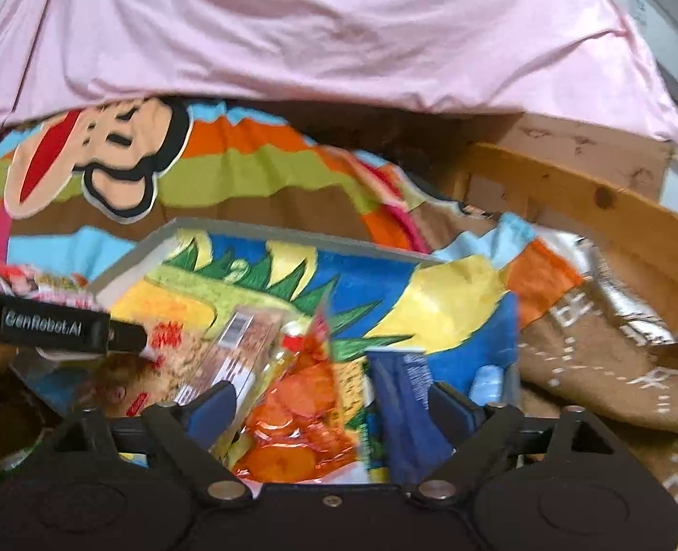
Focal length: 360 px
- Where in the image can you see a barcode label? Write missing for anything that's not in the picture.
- [236, 329]
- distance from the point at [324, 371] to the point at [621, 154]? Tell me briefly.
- The point at [621, 154] lies at a distance from the point at [324, 371] of about 15.4 inches.
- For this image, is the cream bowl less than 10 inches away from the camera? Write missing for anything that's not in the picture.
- missing
